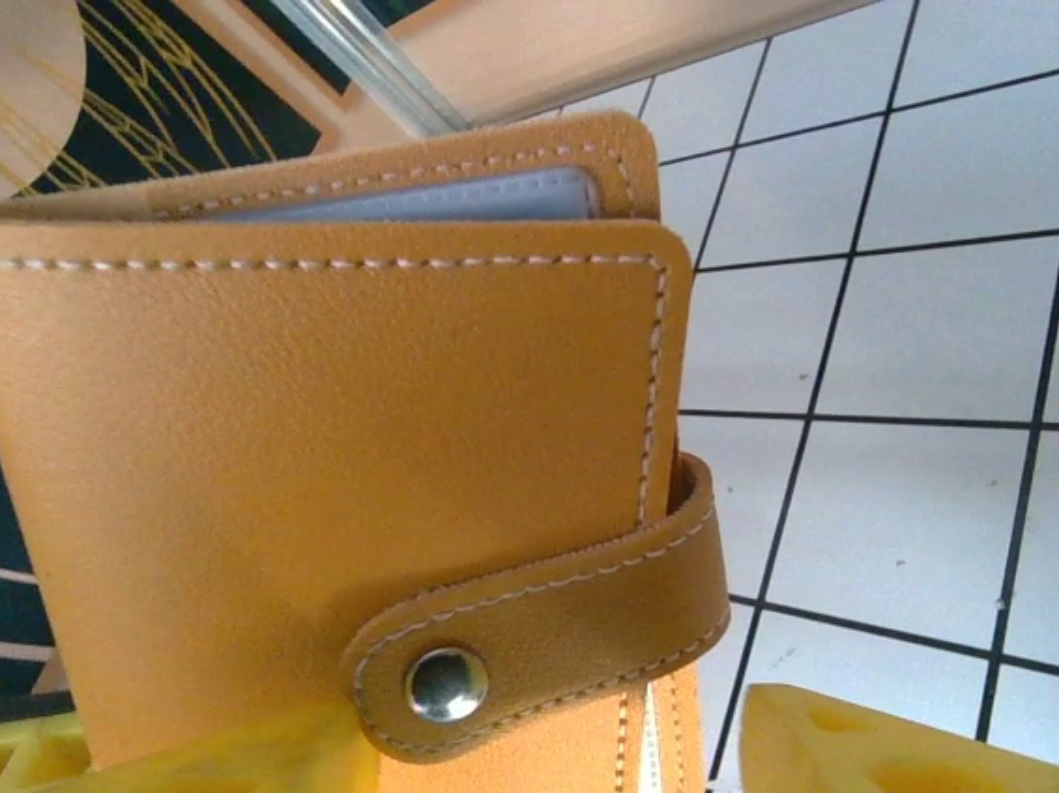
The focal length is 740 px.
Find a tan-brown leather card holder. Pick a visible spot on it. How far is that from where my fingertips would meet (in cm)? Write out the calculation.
Where the fingertips would meet: pixel (556, 729), depth: about 9.3 cm
Tan-brown leather card holder: pixel (313, 457), depth: about 7.4 cm
Forward = object depth - fingertip depth = 7.4 - 9.3 = -1.9 cm
Right of the fingertips: about -2.5 cm
Down from the fingertips: about -3.4 cm
Straight-line distance = sqrt(forward^2 + right^2 + down^2) = sqrt((-1.9)^2 + (-2.5)^2 + (-3.4)^2) = 4.6 cm
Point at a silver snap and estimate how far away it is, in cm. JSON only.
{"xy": [448, 683], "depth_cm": 8.0}
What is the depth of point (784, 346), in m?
0.404
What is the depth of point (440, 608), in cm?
7.9
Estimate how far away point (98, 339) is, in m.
0.068
